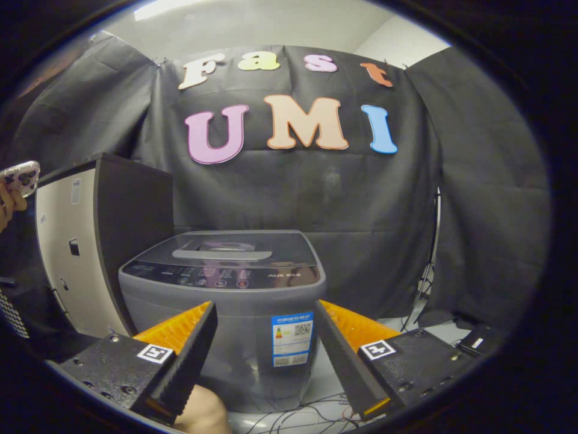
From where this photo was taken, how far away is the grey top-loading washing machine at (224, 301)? 22.0 centimetres
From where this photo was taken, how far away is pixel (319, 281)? 26.2 centimetres
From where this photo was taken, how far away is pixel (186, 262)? 31.2 centimetres
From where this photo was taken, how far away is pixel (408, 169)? 77.7 centimetres
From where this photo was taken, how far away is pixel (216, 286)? 24.1 centimetres
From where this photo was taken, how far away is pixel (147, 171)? 36.2 centimetres
